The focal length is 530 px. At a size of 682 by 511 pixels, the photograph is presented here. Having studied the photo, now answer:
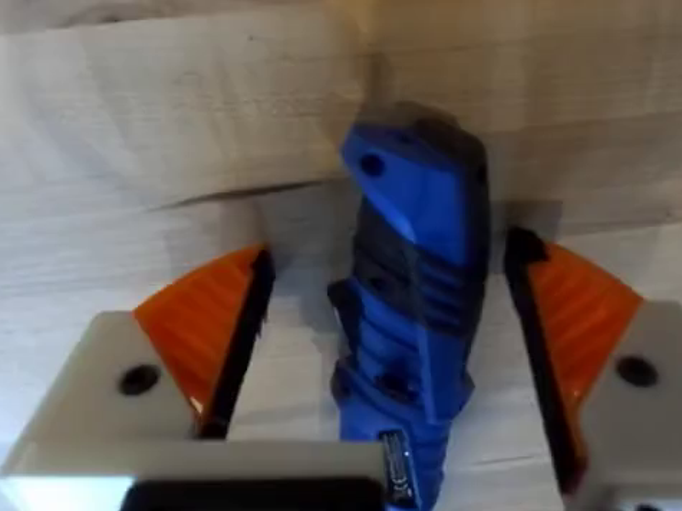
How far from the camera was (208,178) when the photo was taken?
0.190m

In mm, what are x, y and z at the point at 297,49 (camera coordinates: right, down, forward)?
(-14, -65, 167)

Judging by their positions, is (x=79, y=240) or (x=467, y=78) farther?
(x=79, y=240)

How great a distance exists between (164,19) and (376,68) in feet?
0.218

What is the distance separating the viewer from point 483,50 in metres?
0.167

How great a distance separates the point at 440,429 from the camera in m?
0.217

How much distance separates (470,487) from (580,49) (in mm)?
228

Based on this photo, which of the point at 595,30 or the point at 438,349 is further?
the point at 438,349

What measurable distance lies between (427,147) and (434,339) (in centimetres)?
7.2

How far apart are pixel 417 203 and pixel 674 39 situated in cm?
10.0

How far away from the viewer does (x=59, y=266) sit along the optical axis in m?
0.213

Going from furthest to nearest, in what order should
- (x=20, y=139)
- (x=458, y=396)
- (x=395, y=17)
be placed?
(x=458, y=396), (x=20, y=139), (x=395, y=17)

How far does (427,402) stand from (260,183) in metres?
0.104

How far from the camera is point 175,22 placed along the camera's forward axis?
0.163m

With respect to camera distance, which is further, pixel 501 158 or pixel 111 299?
pixel 111 299

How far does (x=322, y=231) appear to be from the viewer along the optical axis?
0.202 m

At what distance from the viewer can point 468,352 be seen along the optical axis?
208 millimetres

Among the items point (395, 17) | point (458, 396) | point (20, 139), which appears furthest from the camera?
point (458, 396)

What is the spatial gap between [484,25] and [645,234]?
0.113 m

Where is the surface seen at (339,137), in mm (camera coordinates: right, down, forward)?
(0, -41, 181)

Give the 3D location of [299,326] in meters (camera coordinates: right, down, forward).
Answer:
(-0.018, 0.030, 0.227)

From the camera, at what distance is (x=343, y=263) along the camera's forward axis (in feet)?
0.684

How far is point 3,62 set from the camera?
0.558 ft
